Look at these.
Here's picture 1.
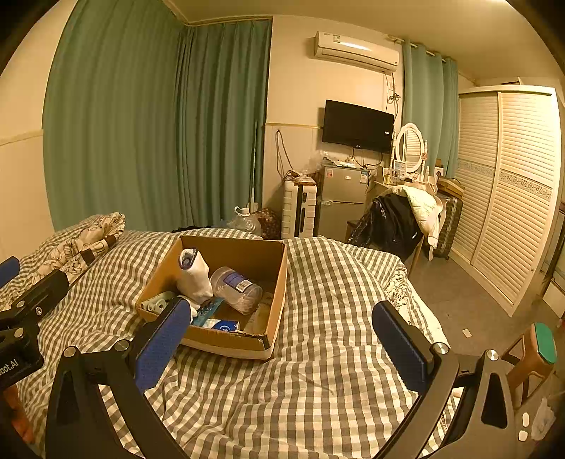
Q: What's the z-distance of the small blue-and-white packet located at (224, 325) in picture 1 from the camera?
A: About 34.6 cm.
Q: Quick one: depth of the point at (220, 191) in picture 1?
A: About 222.7 cm.
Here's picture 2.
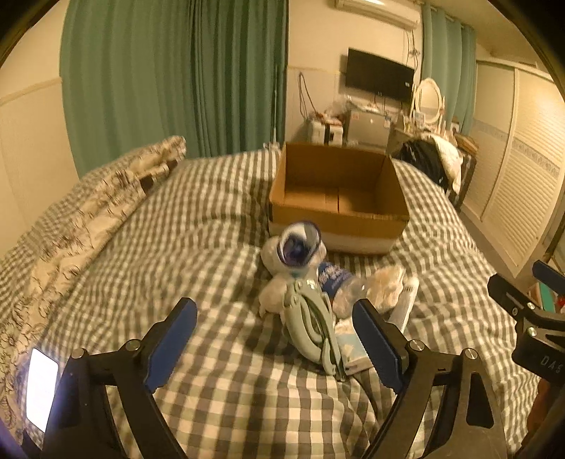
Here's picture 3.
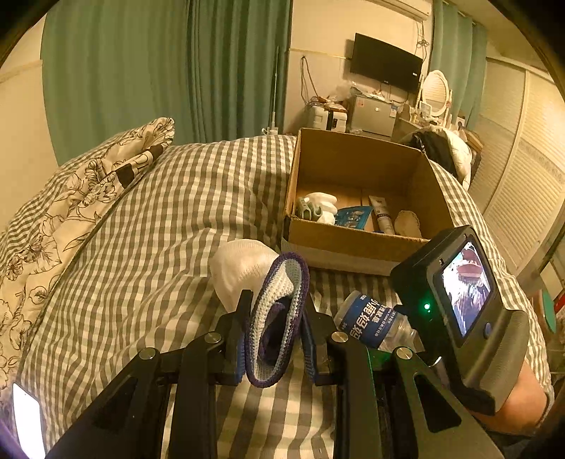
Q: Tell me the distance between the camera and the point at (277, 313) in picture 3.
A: About 9.0 cm.
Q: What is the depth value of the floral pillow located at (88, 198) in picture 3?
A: About 27.4 cm.
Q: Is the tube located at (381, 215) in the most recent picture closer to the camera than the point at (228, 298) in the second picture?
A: No.
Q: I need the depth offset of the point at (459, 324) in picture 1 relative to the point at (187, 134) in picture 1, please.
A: About -83.5 cm.
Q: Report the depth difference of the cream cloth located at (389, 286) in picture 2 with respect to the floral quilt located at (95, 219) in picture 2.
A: About -10.9 cm.
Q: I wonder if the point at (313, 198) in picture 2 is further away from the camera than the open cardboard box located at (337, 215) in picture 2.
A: Yes.
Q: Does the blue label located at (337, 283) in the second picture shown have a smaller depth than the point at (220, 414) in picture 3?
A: No.
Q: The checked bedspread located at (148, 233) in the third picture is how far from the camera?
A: About 28.8 cm.
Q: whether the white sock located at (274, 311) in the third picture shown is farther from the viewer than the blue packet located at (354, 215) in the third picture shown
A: No.
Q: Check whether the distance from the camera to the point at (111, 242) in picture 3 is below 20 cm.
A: No.
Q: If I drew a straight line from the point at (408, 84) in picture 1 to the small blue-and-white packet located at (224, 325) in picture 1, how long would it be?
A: About 261.4 cm.
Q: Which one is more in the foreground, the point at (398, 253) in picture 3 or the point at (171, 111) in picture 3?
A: The point at (398, 253) in picture 3.
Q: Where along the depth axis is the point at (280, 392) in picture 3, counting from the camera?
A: About 13.0 cm.
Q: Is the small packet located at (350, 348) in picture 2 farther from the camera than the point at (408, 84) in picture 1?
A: No.
